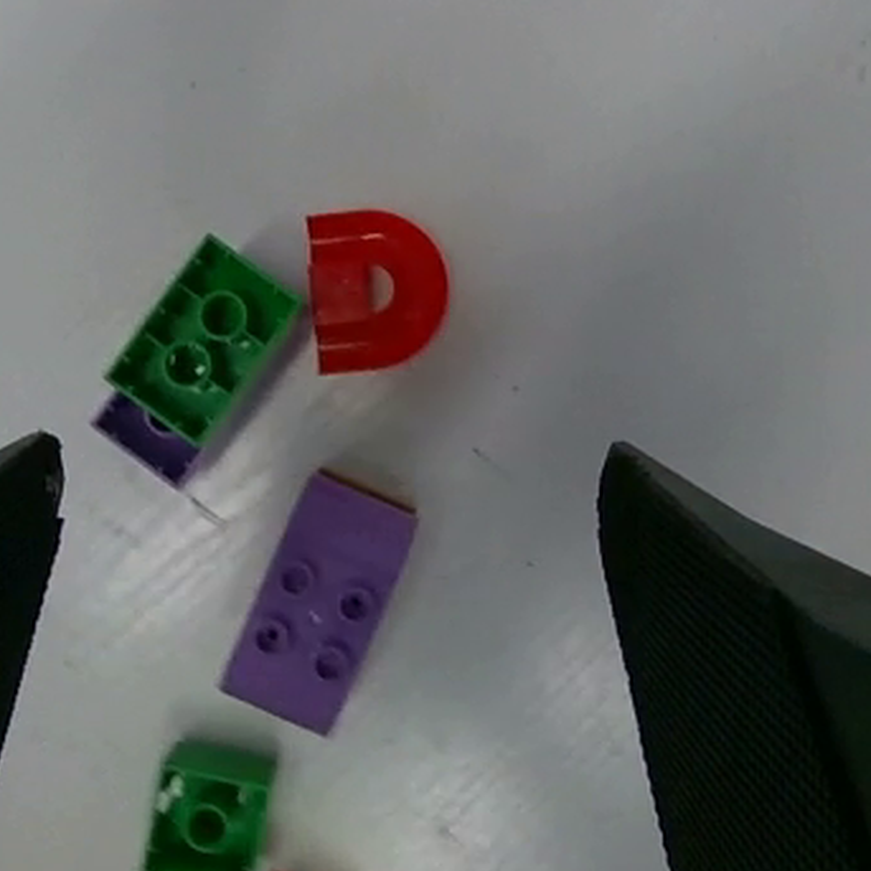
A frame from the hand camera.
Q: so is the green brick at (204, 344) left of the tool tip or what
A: Yes.
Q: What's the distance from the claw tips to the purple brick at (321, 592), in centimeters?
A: 11.0
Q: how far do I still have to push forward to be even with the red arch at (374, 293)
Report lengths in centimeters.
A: 11.7
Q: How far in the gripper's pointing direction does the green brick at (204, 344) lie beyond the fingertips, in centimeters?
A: 8.7
